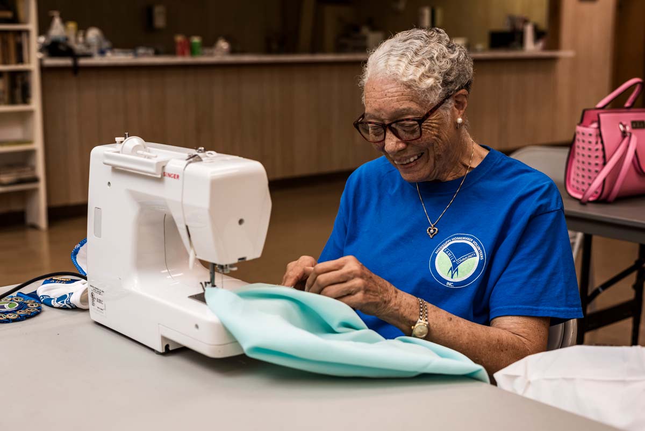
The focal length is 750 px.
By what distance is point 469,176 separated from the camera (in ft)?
4.95

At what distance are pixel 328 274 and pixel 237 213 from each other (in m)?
0.19

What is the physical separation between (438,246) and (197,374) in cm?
56

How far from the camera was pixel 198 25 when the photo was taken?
805 centimetres

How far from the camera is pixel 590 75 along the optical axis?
29.0ft

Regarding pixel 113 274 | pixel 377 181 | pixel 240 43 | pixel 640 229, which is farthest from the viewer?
pixel 240 43

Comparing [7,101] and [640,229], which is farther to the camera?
[7,101]

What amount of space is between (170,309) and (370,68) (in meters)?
0.61

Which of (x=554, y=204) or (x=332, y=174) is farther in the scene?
(x=332, y=174)

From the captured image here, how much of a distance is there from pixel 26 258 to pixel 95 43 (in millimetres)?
1818

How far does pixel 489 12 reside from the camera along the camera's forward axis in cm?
948

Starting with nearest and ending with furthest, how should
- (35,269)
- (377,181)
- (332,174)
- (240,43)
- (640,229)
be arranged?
(377,181) → (640,229) → (35,269) → (332,174) → (240,43)

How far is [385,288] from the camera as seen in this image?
1273 millimetres

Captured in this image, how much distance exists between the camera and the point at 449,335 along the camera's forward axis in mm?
1306

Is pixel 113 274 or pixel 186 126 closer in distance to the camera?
pixel 113 274

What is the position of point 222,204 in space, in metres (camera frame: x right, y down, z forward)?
(-0.15, -0.02, 1.13)

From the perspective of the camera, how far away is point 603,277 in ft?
13.9

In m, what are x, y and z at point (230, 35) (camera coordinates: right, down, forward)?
(-1.02, -1.98, 8.29)

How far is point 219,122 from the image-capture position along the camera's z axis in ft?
19.8

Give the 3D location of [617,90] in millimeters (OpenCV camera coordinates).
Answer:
(1070, -452, 2725)

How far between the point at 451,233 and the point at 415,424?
0.56 m

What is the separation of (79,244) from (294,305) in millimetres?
569

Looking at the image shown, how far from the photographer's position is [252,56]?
603 centimetres
